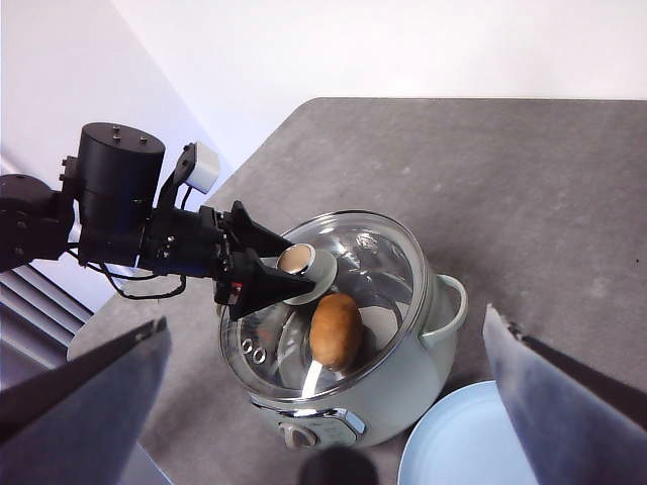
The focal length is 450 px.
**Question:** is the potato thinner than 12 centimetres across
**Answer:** yes

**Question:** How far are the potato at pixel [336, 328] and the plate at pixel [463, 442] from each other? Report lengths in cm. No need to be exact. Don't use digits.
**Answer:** seventeen centimetres

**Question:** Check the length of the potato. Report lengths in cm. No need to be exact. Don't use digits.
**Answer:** nine centimetres

